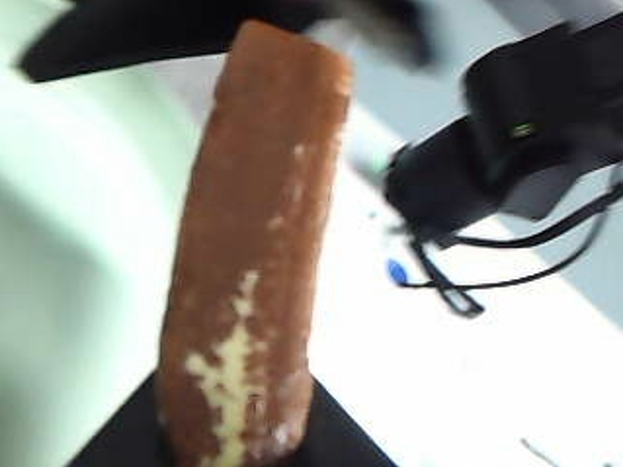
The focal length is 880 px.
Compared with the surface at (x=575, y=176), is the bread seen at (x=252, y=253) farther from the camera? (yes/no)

No

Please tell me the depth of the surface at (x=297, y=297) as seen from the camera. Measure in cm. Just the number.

8.7

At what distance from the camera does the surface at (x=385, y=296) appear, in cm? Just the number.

53.0

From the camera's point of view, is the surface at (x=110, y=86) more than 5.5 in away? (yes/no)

Yes

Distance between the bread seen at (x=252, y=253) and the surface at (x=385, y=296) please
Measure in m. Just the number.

0.449

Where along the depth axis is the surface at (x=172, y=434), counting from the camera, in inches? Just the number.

3.7

